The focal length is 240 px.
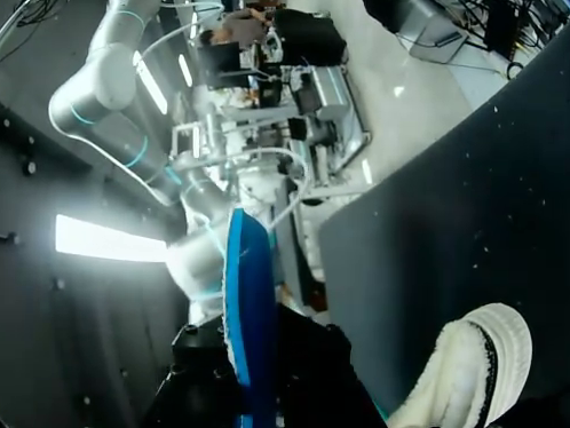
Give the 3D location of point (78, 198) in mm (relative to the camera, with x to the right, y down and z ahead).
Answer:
(-2545, -222, 2190)

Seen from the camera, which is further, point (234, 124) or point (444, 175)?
point (234, 124)

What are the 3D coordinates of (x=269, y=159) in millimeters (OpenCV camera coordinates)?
(-255, -932, 4076)

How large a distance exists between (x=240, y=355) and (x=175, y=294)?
5.931m

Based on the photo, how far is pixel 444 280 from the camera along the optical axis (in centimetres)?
18.7

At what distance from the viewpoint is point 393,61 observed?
3.719 feet

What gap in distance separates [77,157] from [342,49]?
3032 millimetres

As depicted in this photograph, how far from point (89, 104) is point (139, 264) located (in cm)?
442.1

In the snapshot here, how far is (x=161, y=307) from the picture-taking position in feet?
14.503

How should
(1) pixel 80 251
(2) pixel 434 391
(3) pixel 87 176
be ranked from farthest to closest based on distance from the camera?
(3) pixel 87 176 → (1) pixel 80 251 → (2) pixel 434 391

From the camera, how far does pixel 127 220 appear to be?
11.796ft

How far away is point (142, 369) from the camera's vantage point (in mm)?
3055

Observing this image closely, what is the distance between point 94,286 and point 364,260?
3.259m

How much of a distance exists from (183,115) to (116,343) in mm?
5733

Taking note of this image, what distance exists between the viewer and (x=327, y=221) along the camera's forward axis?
1.904 ft

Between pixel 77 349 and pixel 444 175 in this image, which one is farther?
pixel 77 349

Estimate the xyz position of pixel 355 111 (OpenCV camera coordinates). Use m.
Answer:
(0.551, -0.785, 1.691)

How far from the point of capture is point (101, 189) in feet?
8.700

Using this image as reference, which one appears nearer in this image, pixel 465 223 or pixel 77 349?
pixel 465 223

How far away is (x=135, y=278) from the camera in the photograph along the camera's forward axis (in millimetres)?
3639

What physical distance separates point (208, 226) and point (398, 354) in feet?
1.176

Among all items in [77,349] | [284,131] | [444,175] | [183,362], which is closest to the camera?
[183,362]

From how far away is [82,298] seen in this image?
2009 mm
